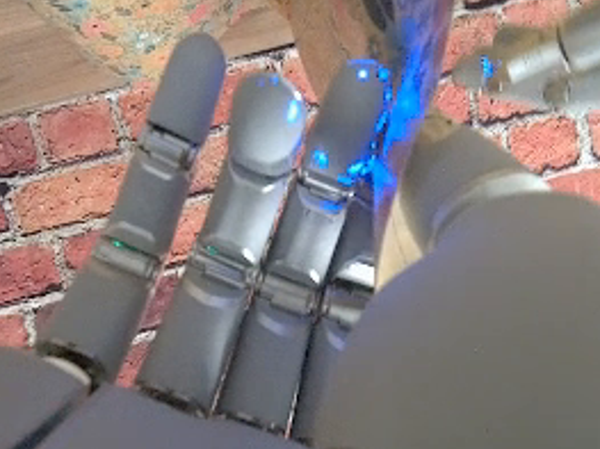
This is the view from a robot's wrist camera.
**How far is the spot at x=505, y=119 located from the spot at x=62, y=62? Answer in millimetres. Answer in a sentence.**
Taking depth into account, the spot at x=505, y=119 and the spot at x=62, y=62 are 514 mm apart.

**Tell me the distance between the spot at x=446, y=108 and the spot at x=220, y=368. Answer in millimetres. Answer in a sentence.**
A string stretched from the spot at x=446, y=108 to the spot at x=220, y=368 would measure 599 mm.

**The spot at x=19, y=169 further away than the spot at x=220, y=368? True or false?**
true

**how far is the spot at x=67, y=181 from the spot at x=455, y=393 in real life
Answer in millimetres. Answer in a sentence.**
The spot at x=455, y=393 and the spot at x=67, y=181 are 639 mm apart.

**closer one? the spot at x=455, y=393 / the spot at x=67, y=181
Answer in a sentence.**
Looking at the spot at x=455, y=393 and the spot at x=67, y=181, the camera sits closer to the spot at x=455, y=393.

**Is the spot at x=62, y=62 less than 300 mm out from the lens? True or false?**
false

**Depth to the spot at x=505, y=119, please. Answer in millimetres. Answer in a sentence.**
The depth at the spot at x=505, y=119 is 664 mm.

